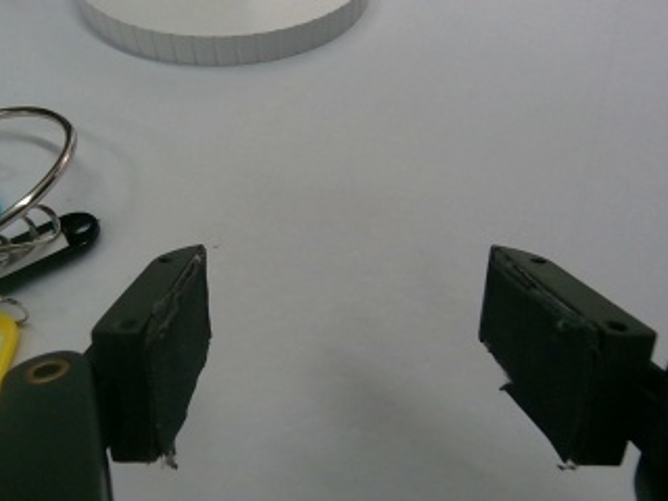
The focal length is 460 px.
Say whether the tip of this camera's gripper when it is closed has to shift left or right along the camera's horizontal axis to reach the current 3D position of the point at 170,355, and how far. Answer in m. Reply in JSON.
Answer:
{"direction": "left", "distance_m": 0.028}

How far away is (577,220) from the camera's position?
0.599 ft

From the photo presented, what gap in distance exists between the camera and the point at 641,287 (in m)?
0.168

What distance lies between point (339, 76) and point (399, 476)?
17.8 cm

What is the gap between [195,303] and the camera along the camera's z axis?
0.084 metres

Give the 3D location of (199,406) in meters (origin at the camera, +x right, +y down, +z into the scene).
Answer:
(-0.039, 0.045, 0.130)

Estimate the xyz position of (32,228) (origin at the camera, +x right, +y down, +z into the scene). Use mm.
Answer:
(-106, -8, 152)

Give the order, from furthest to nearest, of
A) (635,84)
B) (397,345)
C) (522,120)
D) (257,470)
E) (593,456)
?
(635,84), (522,120), (397,345), (257,470), (593,456)

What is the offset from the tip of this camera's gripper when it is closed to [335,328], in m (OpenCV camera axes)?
(-0.002, 0.019, 0.035)

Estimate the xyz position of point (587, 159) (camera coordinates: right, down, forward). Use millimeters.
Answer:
(110, -40, 203)

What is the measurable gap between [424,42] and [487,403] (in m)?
0.190

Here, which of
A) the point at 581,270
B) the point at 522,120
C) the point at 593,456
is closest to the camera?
the point at 593,456

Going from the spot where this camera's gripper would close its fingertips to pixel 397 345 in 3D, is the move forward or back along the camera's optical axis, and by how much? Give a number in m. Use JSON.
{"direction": "forward", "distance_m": 0.034}

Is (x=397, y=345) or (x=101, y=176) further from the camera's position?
(x=101, y=176)

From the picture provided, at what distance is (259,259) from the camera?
0.160 m

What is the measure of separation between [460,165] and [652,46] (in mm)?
156

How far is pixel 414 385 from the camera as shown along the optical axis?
0.458 feet

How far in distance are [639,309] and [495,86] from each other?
4.85 inches

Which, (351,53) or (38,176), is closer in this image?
(38,176)

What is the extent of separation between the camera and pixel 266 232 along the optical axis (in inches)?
6.56

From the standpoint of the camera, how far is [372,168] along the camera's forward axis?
0.622 feet

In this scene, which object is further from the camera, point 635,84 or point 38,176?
point 635,84

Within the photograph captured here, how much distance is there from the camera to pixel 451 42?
247 millimetres

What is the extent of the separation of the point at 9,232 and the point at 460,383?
6.43 inches

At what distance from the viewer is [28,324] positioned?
139 mm

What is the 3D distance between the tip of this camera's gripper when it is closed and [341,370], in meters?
0.041
